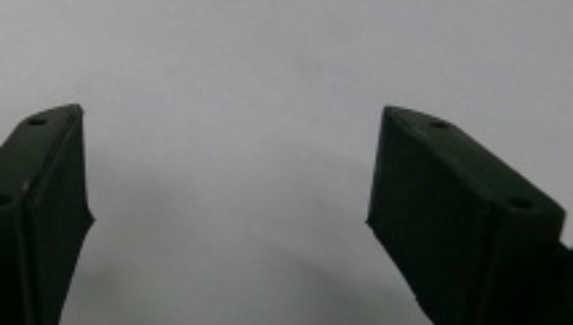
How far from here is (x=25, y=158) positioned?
0.074 metres

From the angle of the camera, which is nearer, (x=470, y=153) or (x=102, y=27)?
(x=470, y=153)

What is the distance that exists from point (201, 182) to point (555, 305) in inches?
2.84

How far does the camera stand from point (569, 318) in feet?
0.237

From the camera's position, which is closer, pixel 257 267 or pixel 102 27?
pixel 257 267

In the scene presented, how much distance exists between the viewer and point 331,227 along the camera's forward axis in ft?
0.421

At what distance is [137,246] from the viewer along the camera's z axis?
0.115 meters

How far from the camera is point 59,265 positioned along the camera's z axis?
3.03 inches

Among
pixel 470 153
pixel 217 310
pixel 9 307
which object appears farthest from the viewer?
pixel 217 310

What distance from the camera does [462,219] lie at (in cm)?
8.0

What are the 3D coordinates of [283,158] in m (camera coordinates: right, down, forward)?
(-0.001, -0.001, 0.135)

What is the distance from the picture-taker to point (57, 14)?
142 millimetres

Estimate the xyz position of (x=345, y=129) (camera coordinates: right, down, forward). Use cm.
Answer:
(1.3, -0.8, 14.4)

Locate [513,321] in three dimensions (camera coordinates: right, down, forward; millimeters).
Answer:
(27, 19, 79)

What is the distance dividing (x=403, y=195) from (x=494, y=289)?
0.021m

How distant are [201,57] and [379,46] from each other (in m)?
0.049

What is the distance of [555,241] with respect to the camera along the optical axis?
0.075 metres

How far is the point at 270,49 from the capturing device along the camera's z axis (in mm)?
153

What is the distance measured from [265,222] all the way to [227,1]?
0.222 ft

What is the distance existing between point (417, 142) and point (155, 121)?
0.214 feet

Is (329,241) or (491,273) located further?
(329,241)

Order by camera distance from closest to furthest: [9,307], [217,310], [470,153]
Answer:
[9,307], [470,153], [217,310]

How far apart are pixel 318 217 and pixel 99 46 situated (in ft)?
0.223
